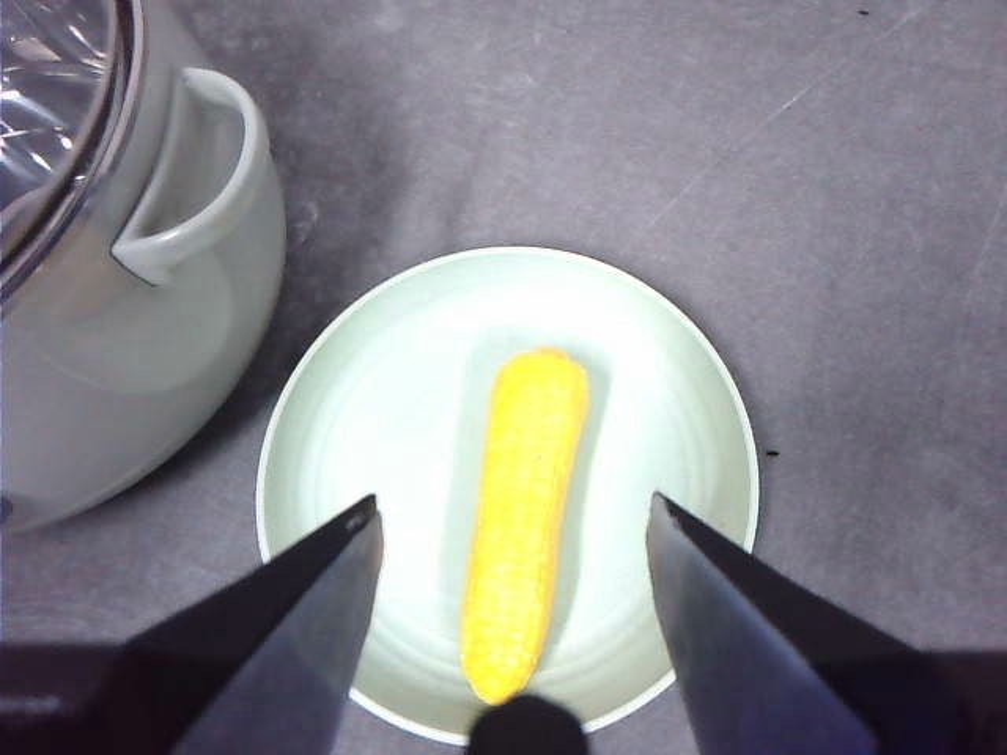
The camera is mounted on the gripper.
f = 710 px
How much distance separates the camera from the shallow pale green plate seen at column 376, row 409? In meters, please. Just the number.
0.319
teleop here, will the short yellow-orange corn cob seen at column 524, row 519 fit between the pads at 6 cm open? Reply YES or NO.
YES
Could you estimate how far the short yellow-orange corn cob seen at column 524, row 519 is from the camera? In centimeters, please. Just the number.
26.3
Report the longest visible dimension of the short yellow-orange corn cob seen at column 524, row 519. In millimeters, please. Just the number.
135
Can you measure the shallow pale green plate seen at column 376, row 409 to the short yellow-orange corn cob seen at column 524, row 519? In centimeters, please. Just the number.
9.4
